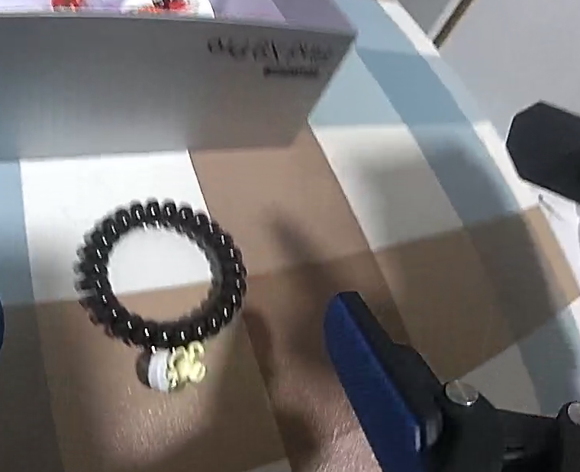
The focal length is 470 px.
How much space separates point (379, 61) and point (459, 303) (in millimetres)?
154

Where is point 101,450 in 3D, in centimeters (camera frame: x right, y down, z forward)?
(-4.7, 6.0, 11.2)

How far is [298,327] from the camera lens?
15.9 centimetres

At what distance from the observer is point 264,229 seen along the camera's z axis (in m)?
0.173

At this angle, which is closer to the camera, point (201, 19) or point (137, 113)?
point (201, 19)

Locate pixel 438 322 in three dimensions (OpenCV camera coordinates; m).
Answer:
(0.063, 0.036, 0.187)

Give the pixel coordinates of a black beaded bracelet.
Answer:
(160, 272)

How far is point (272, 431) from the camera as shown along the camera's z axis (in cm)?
13.6

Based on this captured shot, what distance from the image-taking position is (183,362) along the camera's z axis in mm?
126

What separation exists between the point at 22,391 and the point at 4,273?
0.037m

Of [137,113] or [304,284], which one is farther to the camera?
[304,284]

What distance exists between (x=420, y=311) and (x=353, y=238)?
4.1cm

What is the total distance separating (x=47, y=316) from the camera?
122 mm

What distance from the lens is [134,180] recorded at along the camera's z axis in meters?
0.159

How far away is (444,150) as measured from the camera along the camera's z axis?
251 millimetres

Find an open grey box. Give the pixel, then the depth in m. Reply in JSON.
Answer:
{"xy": [40, 85], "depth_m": 0.117}

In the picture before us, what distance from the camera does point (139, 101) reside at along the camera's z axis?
5.52 inches

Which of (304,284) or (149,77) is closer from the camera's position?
(149,77)

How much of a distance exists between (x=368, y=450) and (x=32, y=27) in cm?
16.4
